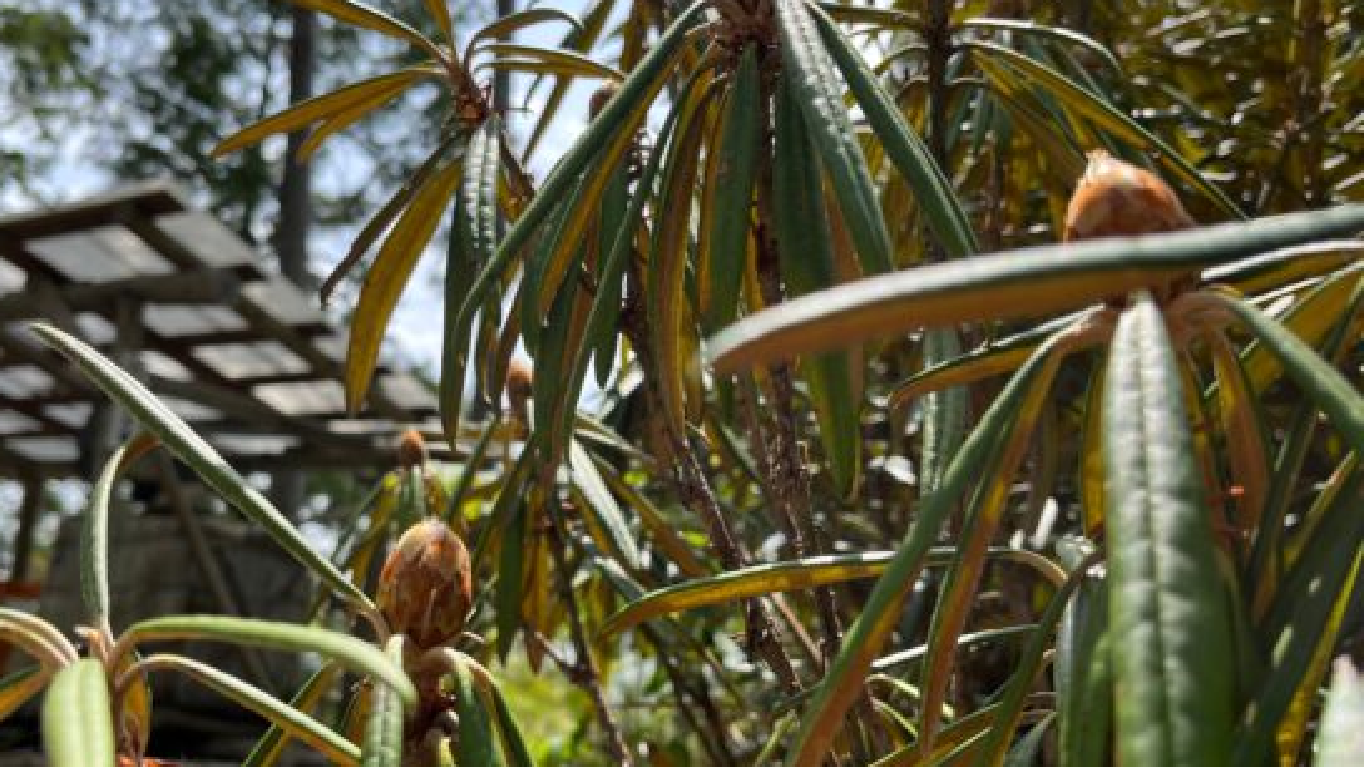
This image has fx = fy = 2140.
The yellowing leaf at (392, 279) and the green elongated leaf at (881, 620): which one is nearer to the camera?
The green elongated leaf is closest.

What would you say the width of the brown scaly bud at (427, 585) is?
About 21 millimetres, judging by the image.

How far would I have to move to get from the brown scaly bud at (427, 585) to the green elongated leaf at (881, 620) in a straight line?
About 121 millimetres apart.

